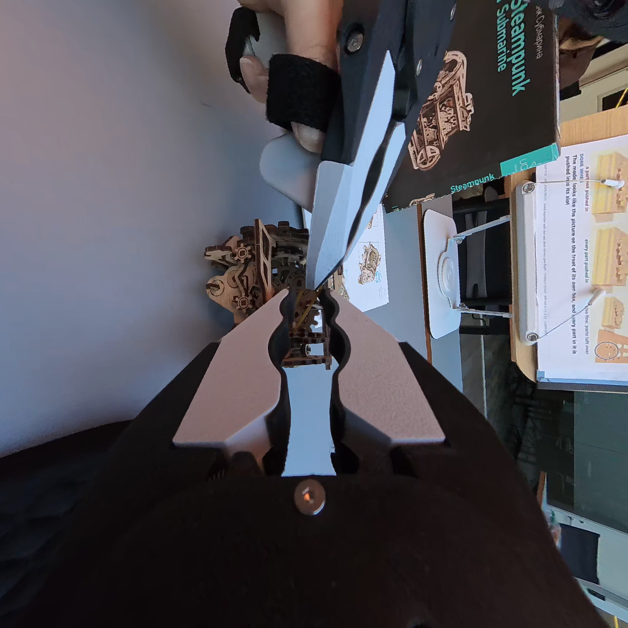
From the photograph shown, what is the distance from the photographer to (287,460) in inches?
9.16

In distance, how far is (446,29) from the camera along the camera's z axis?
130mm

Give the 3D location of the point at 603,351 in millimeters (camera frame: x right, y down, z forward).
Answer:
(364, 47, 332)

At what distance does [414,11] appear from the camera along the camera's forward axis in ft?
0.317

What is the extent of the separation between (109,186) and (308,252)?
0.385 feet

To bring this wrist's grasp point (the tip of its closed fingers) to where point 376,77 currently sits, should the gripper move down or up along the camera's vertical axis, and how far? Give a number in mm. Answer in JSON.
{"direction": "up", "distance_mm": 76}

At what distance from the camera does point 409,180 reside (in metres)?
0.322

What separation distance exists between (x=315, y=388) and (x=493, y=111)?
1.050 feet

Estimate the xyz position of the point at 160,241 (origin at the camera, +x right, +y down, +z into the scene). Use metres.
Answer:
(-0.095, -0.045, 0.163)

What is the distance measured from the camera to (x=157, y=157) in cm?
16.2

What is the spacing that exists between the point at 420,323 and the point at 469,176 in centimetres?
22.6

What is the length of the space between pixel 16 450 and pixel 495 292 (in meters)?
1.479

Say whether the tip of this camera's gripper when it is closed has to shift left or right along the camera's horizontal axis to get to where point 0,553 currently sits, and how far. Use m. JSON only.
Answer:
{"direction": "left", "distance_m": 0.123}

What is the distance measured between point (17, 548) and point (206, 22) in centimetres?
31.3

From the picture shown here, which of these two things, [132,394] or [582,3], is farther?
[132,394]

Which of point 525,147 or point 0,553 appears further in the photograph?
point 525,147

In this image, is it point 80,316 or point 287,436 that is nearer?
point 80,316

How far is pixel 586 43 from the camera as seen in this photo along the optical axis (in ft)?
4.042

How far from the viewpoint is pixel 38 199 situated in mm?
126

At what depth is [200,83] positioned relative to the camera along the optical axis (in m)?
0.182

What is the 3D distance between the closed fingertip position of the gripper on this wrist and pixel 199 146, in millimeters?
130

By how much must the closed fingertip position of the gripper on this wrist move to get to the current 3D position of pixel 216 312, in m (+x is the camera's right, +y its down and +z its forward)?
(-0.068, 0.012, 0.035)

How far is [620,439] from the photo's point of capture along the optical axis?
2.935 m

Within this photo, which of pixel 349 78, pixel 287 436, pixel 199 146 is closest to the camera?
pixel 349 78

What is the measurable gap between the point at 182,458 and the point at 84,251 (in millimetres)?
136

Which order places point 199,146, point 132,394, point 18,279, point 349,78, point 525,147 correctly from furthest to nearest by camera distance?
1. point 525,147
2. point 199,146
3. point 132,394
4. point 18,279
5. point 349,78

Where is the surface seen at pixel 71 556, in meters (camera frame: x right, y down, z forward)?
(-0.042, 0.042, 0.046)
